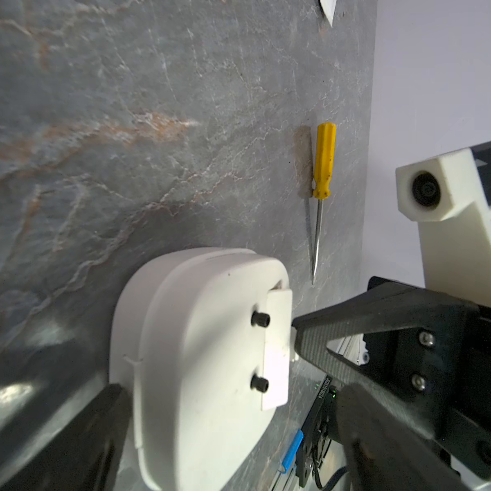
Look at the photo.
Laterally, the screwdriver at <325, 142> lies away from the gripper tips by nine centimetres right.
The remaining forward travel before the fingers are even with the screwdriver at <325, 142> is twenty-one centimetres.
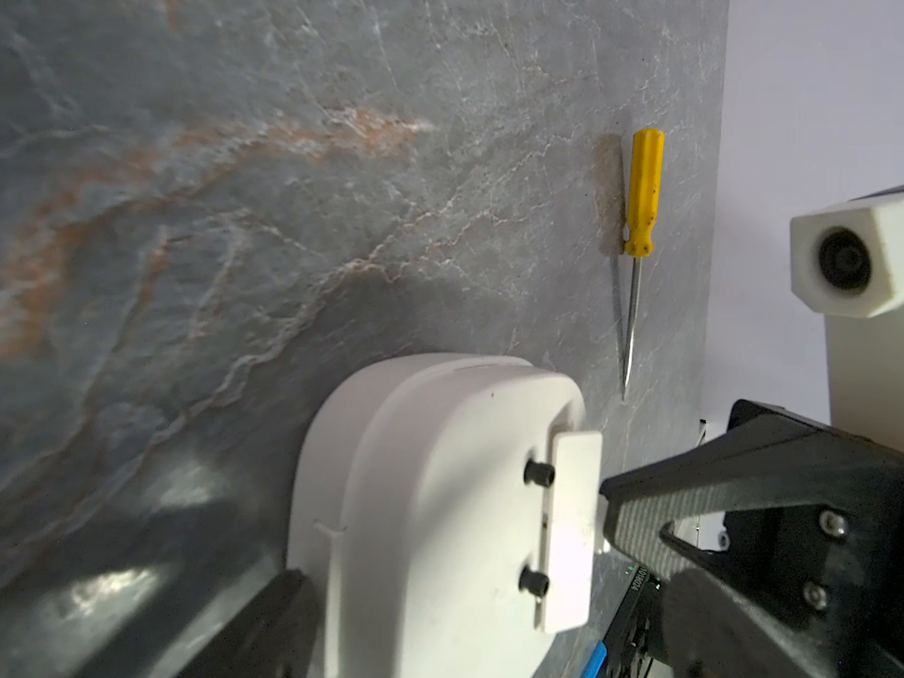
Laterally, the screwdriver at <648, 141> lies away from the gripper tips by nine centimetres right.
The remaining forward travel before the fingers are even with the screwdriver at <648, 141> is twenty-one centimetres.
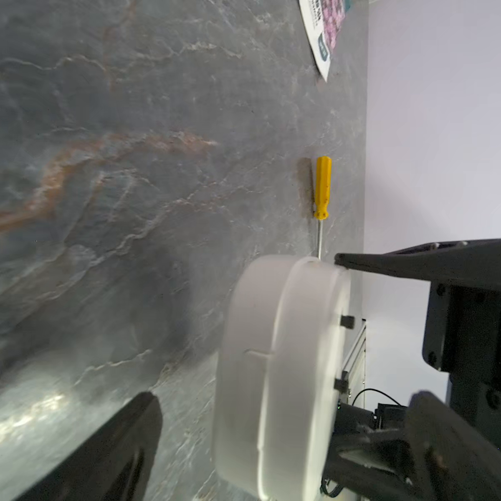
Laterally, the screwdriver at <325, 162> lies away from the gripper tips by five centimetres right.
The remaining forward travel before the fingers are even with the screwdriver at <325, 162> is twenty-seven centimetres.
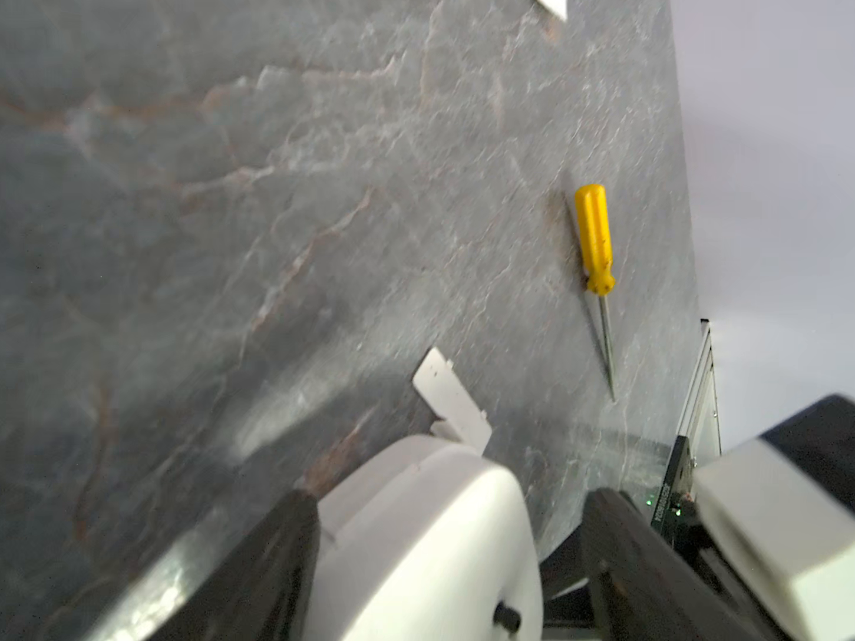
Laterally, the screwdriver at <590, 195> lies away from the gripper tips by nine centimetres right.
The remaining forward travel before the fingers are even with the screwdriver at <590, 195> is seventeen centimetres.
